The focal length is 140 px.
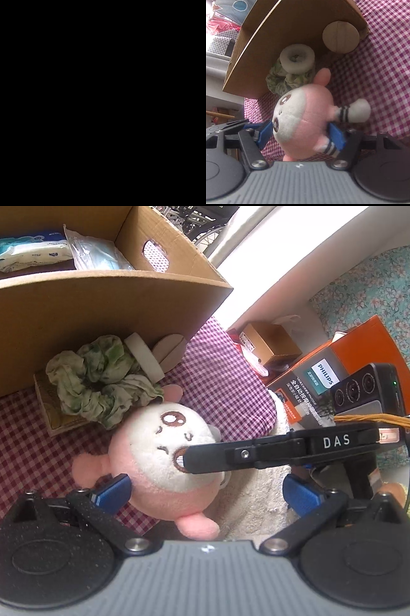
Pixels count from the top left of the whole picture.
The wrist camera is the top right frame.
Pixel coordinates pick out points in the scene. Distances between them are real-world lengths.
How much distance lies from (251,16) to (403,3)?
1.583ft

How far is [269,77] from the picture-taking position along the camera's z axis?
24.3cm

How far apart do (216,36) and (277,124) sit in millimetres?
1800

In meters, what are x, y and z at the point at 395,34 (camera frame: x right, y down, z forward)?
(0.118, -0.085, 0.142)

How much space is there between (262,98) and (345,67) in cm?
28.0

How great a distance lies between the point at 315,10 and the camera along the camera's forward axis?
0.15 meters

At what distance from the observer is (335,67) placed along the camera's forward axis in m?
0.21

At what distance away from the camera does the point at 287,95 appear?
0.501 ft

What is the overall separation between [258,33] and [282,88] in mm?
95

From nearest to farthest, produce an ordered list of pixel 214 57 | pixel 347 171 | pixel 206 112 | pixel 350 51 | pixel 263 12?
pixel 347 171 → pixel 350 51 → pixel 263 12 → pixel 206 112 → pixel 214 57

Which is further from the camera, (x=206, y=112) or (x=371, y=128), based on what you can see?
(x=206, y=112)

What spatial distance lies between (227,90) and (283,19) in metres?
0.28

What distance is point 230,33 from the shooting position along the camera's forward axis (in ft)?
4.75

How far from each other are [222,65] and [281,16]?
1.33 metres

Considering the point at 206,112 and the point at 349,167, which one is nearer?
the point at 349,167

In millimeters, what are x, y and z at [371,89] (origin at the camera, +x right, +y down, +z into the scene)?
(80, -14, 163)

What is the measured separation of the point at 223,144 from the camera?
0.07 m

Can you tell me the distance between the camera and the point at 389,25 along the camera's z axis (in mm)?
148

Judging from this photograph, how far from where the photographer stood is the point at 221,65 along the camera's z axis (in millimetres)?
1167

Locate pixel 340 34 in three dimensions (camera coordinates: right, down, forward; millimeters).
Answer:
(44, -90, 169)

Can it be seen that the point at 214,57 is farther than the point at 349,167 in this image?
Yes

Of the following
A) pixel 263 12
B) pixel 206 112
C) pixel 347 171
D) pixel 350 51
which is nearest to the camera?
pixel 347 171

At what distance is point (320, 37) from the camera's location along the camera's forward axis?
195 mm
